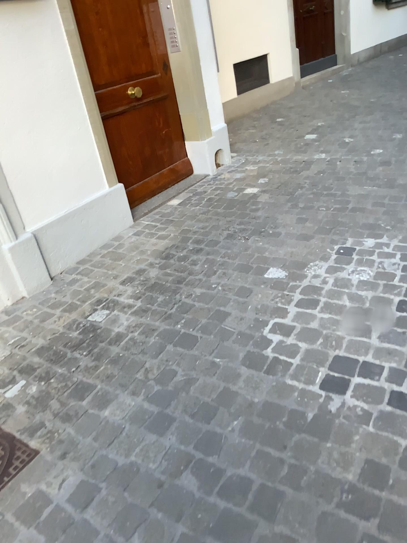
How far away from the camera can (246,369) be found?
178cm

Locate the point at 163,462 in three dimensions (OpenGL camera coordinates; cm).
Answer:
(-13, -64, -147)

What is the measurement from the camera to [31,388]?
190 cm

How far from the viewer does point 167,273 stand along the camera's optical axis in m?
2.56

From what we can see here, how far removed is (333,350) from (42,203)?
71.4 inches

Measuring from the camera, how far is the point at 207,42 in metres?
3.75

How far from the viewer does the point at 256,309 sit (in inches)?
83.3

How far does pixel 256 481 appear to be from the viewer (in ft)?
4.44

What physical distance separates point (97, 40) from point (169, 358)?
2278mm

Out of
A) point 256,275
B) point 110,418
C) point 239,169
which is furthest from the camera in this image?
point 239,169

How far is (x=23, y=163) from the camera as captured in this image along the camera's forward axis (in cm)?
249

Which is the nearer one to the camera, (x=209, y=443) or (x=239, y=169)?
(x=209, y=443)

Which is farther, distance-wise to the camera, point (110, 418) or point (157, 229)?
point (157, 229)

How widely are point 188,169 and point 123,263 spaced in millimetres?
1562

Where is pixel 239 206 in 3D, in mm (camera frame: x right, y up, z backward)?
(268, 433, -3252)

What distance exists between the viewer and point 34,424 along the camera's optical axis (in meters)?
1.73

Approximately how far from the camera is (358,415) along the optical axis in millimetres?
1496

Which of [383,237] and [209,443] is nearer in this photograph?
[209,443]

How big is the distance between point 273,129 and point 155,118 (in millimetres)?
1827

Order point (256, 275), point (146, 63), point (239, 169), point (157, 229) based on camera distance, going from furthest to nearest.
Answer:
point (239, 169) > point (146, 63) > point (157, 229) > point (256, 275)

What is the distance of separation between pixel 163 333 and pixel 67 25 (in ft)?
6.16

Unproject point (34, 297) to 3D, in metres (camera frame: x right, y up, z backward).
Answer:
(-0.98, -0.18, -2.60)

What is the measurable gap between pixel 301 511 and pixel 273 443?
236 millimetres
